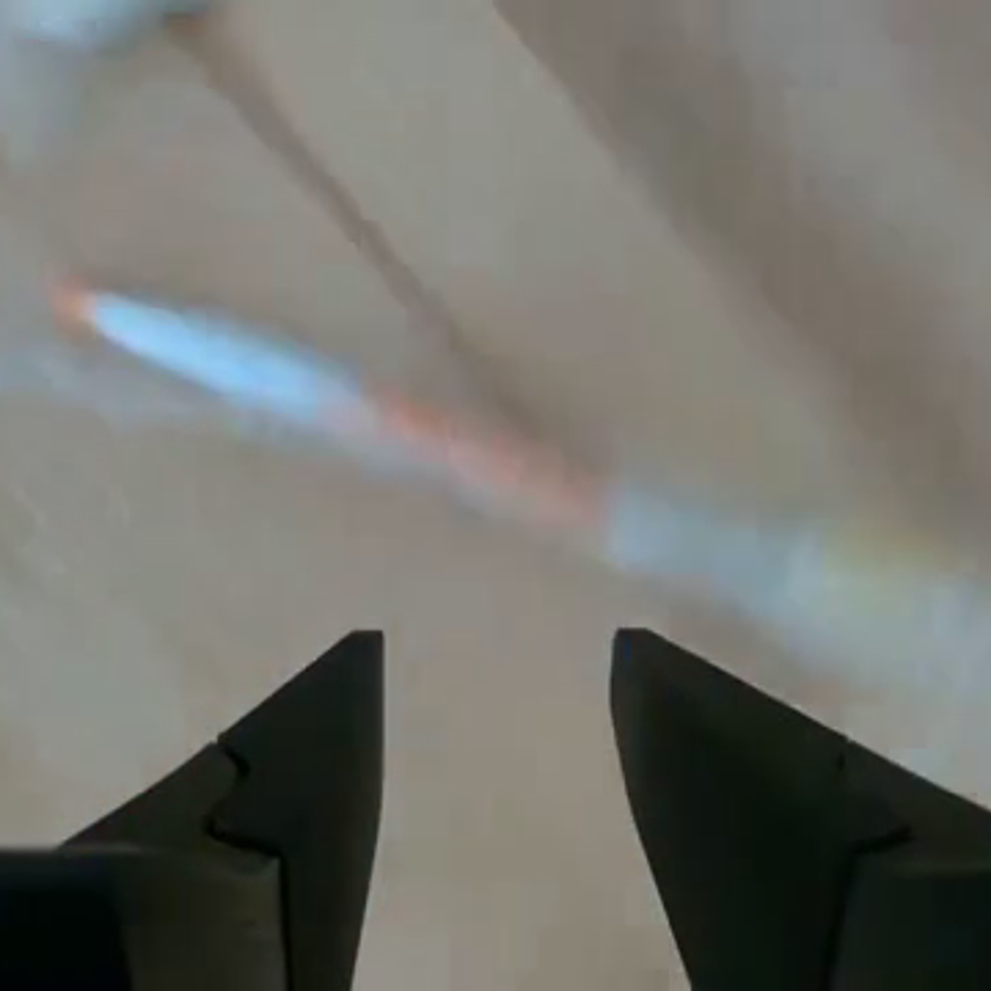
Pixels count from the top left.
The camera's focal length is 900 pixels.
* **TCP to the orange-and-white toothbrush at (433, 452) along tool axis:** 7.4 cm
